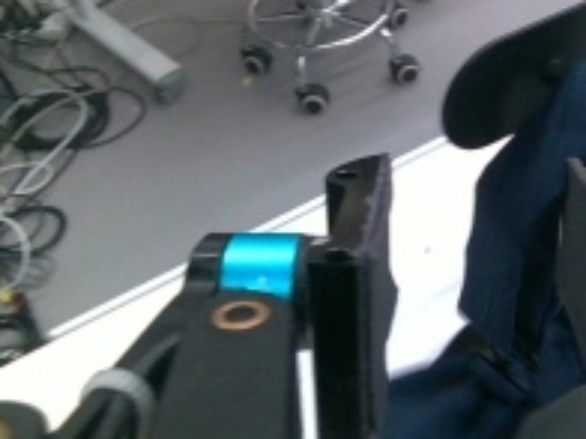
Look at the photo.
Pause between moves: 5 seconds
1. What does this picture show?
It shows a close view of a black mechanical part with a bright blue band, above a white surface and a grey floor with cables and a wheeled chair base.
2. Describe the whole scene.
A black mechanical part with a shiny blue band sits in the foreground over a white surface. Dark blue fabric and a rounded black object are on the right. Behind them is a grey floor with tangled cables on the left and the wheeled metal base of a chair at the top.
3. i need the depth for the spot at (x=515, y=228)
about 5.0 inches
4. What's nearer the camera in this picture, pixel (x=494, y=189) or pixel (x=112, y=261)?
pixel (x=494, y=189)
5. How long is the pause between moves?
5 seconds
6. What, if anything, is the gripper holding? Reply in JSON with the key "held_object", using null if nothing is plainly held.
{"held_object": null}
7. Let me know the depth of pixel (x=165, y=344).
about 3.0 inches
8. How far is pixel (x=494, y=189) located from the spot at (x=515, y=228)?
about 0.4 inches
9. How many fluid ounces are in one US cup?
8 fluid ounces
